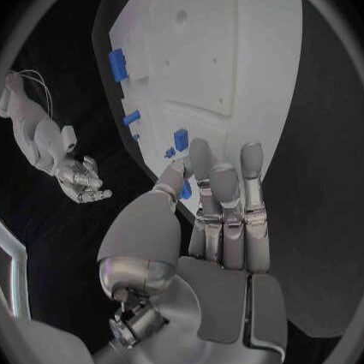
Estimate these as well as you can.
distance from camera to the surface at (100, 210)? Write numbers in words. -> Ninety centimetres.
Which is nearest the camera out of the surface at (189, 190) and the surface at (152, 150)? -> The surface at (189, 190).
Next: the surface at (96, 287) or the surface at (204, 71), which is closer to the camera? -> The surface at (204, 71).
